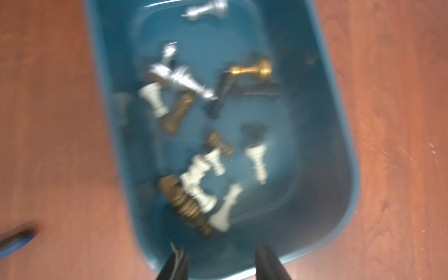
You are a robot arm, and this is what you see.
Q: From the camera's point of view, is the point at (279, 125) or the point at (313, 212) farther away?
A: the point at (279, 125)
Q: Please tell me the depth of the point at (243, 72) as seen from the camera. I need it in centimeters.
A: roughly 20.5 cm
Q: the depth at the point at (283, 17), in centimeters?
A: roughly 19.0 cm
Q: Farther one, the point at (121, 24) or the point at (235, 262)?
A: the point at (121, 24)
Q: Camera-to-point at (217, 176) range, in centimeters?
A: roughly 20.2 cm
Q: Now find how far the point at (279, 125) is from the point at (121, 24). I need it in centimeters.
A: roughly 17.3 cm
